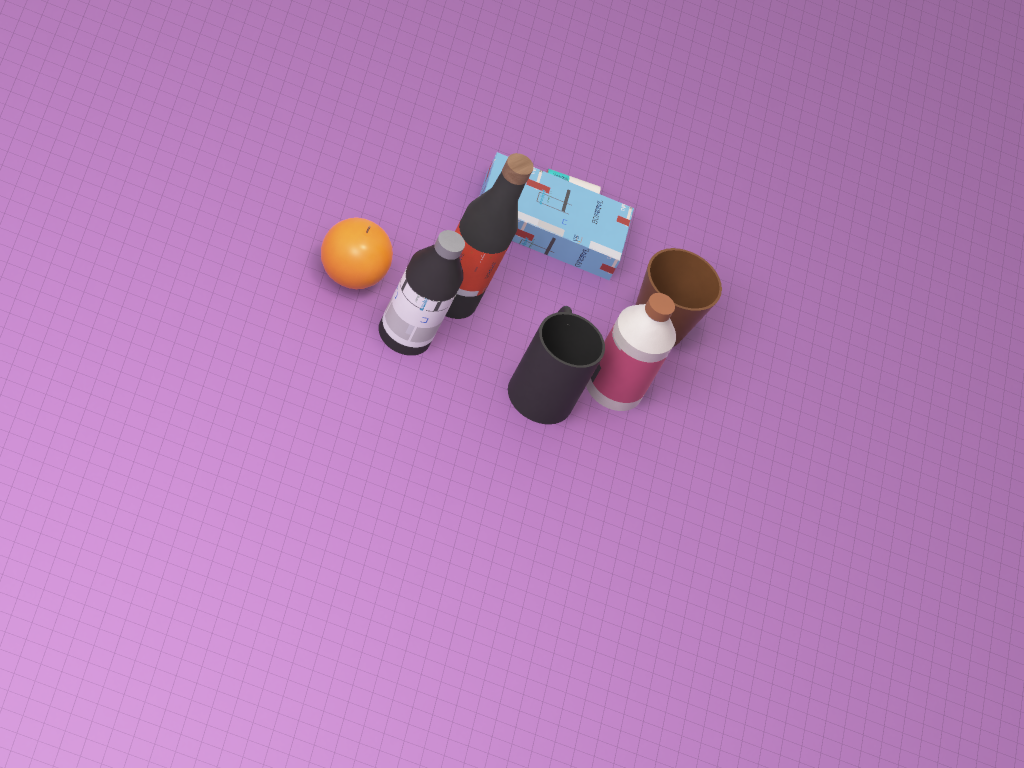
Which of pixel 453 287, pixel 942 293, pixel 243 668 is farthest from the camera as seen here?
pixel 942 293

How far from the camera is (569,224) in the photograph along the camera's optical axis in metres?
4.166

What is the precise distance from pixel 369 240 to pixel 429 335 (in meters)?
0.123

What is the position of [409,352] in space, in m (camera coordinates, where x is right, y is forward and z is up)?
(-0.112, 4.008, 0.034)

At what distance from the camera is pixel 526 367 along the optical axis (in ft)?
13.065

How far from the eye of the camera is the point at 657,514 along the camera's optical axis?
3992 mm

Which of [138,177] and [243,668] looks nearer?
[243,668]

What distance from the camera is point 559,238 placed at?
4153mm

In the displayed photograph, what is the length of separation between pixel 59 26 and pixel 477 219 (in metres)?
0.553

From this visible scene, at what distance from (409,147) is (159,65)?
0.300 metres

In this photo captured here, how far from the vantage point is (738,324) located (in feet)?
13.820

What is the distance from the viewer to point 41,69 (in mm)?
4089

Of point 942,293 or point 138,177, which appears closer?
point 138,177

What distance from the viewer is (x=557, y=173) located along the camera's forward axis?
13.902ft

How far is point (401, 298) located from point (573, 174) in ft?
1.293

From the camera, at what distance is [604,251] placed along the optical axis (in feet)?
13.642

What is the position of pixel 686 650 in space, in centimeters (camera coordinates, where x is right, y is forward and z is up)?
(18.5, 388.8, -28.2)
